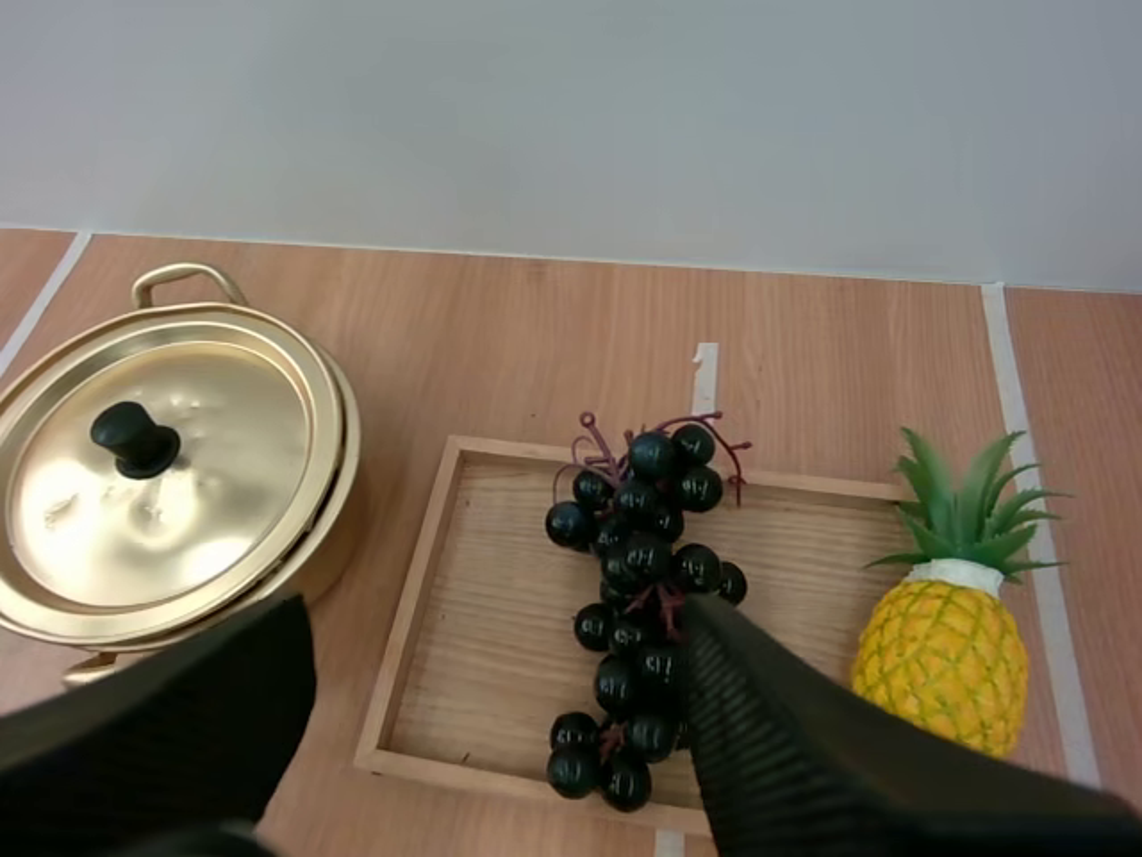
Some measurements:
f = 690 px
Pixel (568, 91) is 11.8 cm above the table.
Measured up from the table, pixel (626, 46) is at 14.1 cm.
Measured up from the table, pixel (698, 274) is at 0.0 cm.
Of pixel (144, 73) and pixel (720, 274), pixel (720, 274) is lower.
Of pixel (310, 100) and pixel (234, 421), pixel (310, 100) is higher.
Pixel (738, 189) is 6.1 cm above the table.
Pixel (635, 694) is 4.5 cm above the table.
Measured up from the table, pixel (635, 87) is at 12.1 cm.
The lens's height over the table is 32.8 cm.
